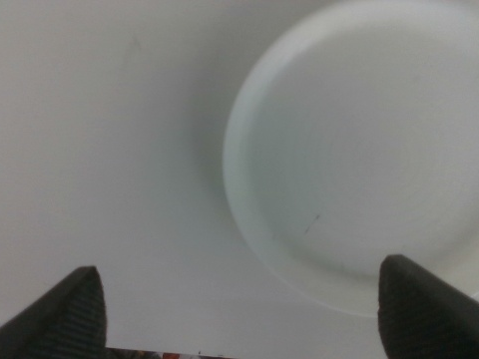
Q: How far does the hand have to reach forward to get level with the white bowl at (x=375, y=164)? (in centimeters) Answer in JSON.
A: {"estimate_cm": 15.5}
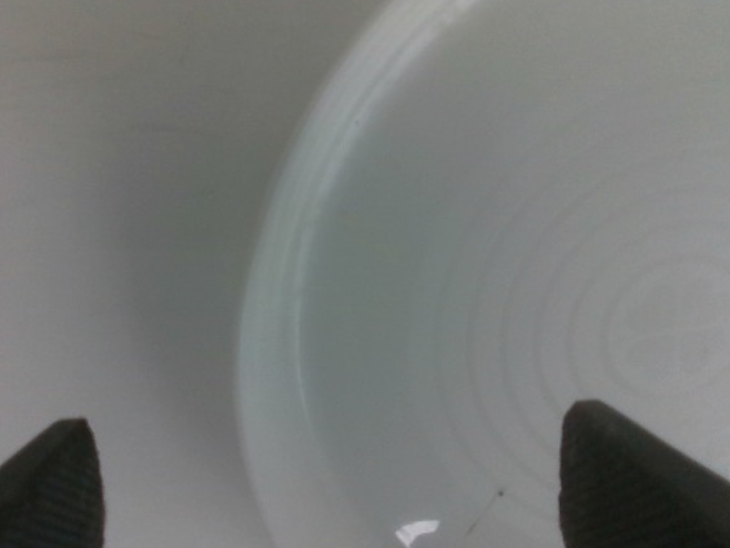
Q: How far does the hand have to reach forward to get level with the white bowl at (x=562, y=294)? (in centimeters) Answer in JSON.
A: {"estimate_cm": 4.1}
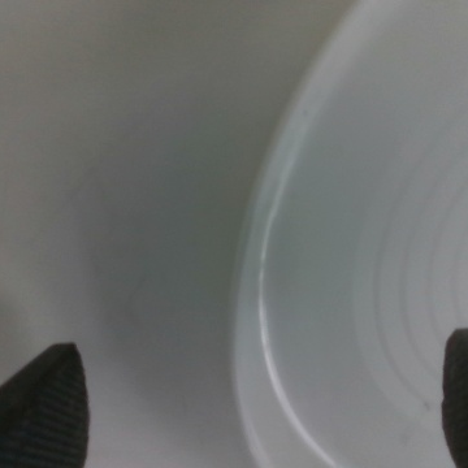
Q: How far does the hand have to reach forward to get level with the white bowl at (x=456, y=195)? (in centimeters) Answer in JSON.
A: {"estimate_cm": 3.9}
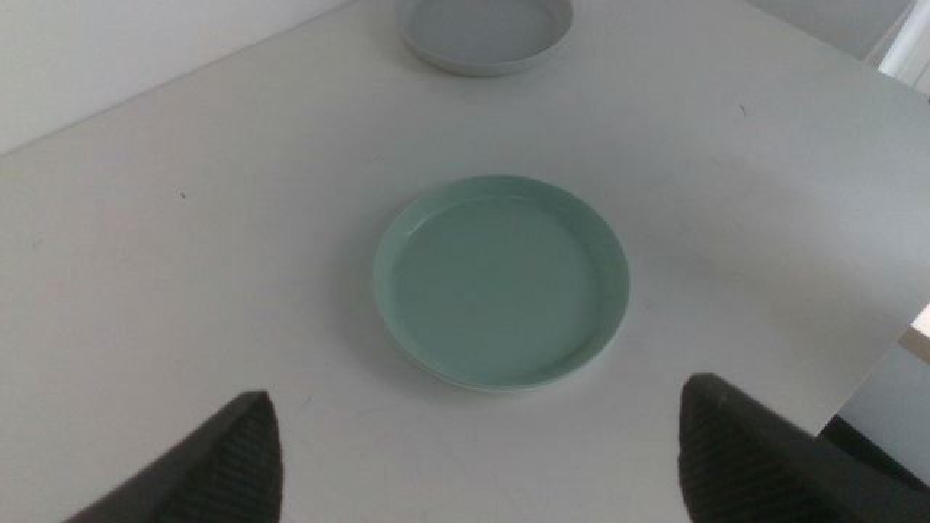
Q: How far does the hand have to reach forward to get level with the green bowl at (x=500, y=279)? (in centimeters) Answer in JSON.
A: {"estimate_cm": 34.9}
